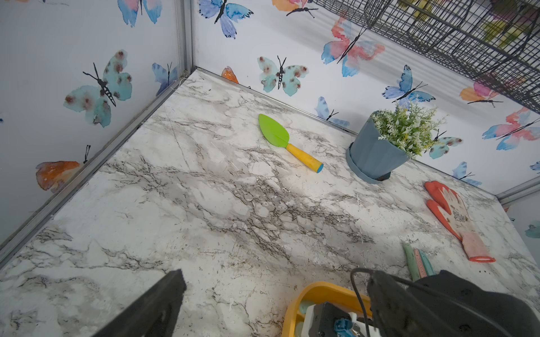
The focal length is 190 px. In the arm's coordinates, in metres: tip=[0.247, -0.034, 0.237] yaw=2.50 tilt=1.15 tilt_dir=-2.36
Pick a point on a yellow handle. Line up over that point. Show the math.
Yellow handle: pixel (312, 163)
Spot straight below the gripper: (224, 309)
Gap right in the picture ≈ 0.162 m
Gap up in the picture ≈ 0.267 m
Picture right, in the arm's axes = (cos(yaw), sin(yaw)) = (cos(2.50), sin(2.50)) = (-0.801, 0.598)
Picture up, in the arm's axes = (-sin(yaw), cos(yaw)) = (-0.598, -0.801)
Move = gap right × picture right + gap up × picture up = 0.162 × (-0.801, 0.598) + 0.267 × (-0.598, -0.801) = (-0.289, -0.117) m
Target = tip + move = (0.247, -0.034) + (-0.289, -0.117) = (-0.042, -0.151) m
Length of the move = √((-0.289)² + (-0.117)²) = 0.312 m
Lined up before the move (within 0.02 m)? 0.312 ≥ 0.02, so no
